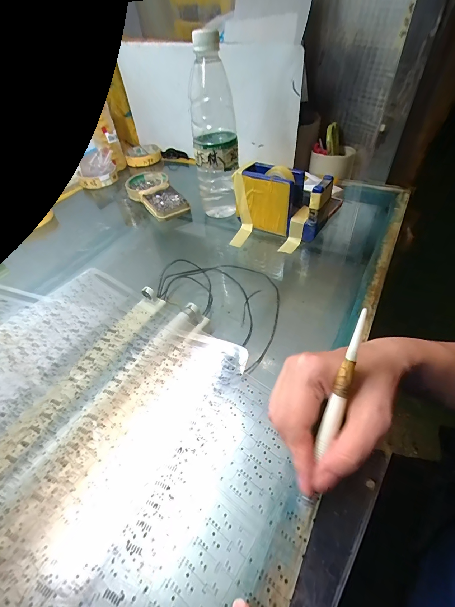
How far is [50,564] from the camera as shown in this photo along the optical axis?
0.615 feet

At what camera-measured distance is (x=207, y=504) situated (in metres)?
0.20

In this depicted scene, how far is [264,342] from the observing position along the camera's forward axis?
519 mm

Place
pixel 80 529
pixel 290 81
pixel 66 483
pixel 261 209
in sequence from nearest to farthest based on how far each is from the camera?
pixel 80 529 < pixel 66 483 < pixel 261 209 < pixel 290 81

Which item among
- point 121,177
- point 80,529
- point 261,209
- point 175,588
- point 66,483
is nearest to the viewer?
point 175,588

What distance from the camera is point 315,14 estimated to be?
0.51 meters

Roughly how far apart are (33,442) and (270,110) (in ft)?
1.97

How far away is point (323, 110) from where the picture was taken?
2.020 feet

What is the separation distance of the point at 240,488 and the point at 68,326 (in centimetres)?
25.8

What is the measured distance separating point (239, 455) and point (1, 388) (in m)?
0.24

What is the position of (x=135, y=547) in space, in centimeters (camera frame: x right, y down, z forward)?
(-6.1, 16.3, 19.1)

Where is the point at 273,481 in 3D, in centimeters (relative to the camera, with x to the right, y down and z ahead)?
(3.4, 13.2, 21.1)

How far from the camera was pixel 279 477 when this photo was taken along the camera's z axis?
0.698 feet

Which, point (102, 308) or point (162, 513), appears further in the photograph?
point (102, 308)

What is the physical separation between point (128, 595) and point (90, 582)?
0.086ft

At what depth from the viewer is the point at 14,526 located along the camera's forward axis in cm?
20.4

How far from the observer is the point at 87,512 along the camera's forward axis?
0.21m

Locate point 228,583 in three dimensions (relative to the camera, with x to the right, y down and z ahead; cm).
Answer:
(0.1, 17.2, 17.6)

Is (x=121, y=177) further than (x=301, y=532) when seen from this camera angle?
Yes

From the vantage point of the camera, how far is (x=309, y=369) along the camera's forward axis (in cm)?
19.9

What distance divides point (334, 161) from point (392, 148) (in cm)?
21.5

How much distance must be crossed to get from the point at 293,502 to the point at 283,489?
1.0 centimetres

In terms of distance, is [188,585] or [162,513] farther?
[162,513]
